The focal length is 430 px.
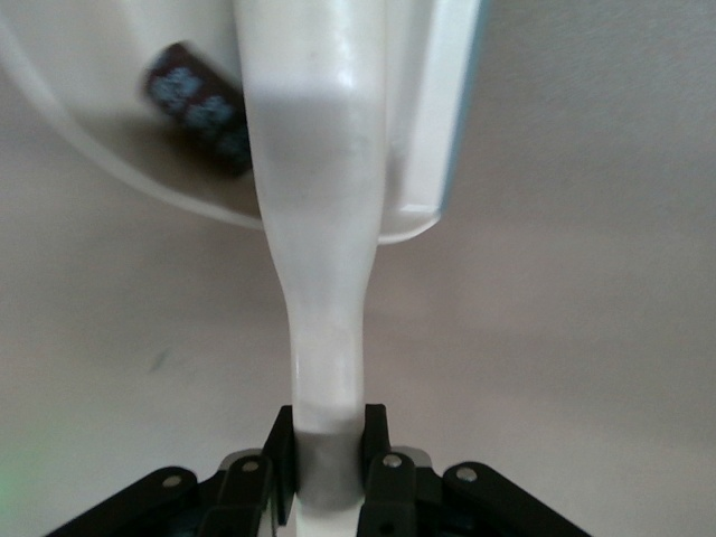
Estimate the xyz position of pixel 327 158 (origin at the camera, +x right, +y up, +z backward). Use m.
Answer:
(-0.010, 0.034, -0.130)

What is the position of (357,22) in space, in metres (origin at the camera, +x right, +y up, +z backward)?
(-0.001, 0.071, -0.123)

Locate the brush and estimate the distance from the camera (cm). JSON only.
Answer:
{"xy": [326, 224], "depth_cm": 13.5}

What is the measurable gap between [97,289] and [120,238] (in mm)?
39

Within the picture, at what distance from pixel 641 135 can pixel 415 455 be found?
0.157 meters

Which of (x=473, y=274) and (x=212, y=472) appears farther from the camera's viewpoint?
(x=212, y=472)

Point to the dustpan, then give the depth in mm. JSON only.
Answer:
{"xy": [113, 168], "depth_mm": 188}

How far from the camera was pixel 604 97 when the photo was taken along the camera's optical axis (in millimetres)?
174

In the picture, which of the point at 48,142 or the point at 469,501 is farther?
the point at 48,142

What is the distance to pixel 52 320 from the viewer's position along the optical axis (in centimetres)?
26.7

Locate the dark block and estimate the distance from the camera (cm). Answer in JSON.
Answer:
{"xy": [203, 106], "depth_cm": 17.5}

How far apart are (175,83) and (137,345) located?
0.165 m

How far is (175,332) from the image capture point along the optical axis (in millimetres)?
256

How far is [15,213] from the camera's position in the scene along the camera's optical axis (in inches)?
9.48

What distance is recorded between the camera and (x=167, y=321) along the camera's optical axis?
25.4cm

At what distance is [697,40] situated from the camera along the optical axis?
161 millimetres

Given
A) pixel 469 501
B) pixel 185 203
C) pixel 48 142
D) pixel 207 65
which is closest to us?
pixel 469 501

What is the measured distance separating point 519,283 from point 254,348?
0.150 metres

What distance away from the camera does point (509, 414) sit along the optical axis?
238mm

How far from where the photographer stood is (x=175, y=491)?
0.104 m
